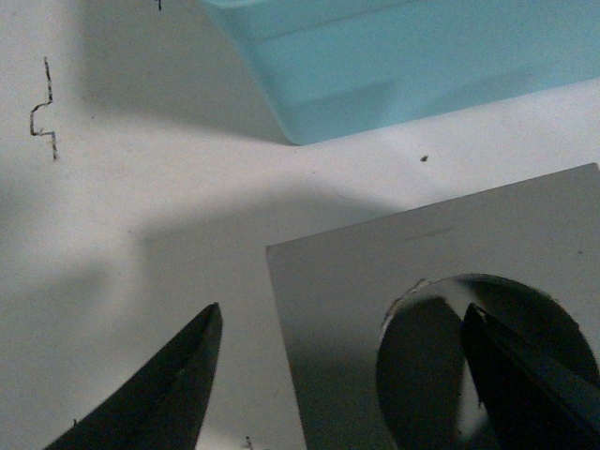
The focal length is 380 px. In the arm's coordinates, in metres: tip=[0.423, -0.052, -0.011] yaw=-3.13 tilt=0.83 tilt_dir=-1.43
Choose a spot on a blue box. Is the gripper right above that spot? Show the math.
Blue box: pixel (340, 67)
Going straight down, the gripper lands at: (332, 309)
Error right in the image ≈ 0.004 m
Error up in the image ≈ 0.083 m
Image right, in the arm's axes = (cos(yaw), sin(yaw)) = (cos(-3.13), sin(-3.13)) = (-1.000, -0.012)
Image up, in the arm's axes = (-sin(yaw), cos(yaw)) = (0.012, -1.000)
Move = error right × image right + error up × image up = 0.004 × (-1.000, -0.012) + 0.083 × (0.012, -1.000) = (-0.003, -0.083) m
Goal = tip + move = (0.423, -0.052) + (-0.003, -0.083) = (0.420, -0.135) m
Length of the move = √((-0.003)² + (-0.083)²) = 0.083 m
Lined up (within 0.02 m)? 0.083 ≥ 0.02, so no
